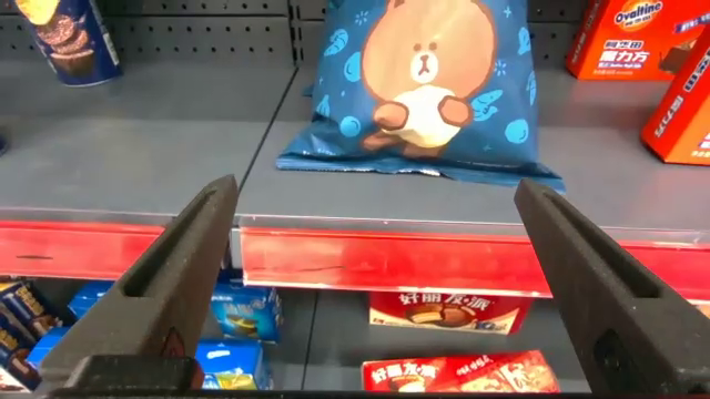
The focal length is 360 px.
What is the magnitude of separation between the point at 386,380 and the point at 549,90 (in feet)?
1.35

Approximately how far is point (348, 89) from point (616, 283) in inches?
8.70

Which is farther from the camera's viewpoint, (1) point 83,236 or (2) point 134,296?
(1) point 83,236

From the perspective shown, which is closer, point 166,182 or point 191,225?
point 191,225

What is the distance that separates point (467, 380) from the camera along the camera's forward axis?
469mm

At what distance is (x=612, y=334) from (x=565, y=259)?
0.074ft

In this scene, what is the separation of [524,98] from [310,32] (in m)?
0.32

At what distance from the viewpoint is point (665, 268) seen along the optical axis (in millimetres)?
236

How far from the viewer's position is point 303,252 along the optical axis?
0.25 meters

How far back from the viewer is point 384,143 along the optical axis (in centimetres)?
27.1

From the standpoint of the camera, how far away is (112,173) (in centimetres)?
29.1

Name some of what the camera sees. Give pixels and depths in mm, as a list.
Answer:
- bear (427,82): 256 mm

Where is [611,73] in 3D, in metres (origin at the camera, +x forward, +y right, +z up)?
(0.429, 0.310, 0.149)

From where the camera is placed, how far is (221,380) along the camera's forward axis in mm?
464

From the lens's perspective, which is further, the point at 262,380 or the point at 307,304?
the point at 307,304

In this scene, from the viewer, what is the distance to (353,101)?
10.43 inches

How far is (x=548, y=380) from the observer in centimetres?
47.1

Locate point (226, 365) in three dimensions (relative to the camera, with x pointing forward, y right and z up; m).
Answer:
(0.468, -0.164, -0.217)
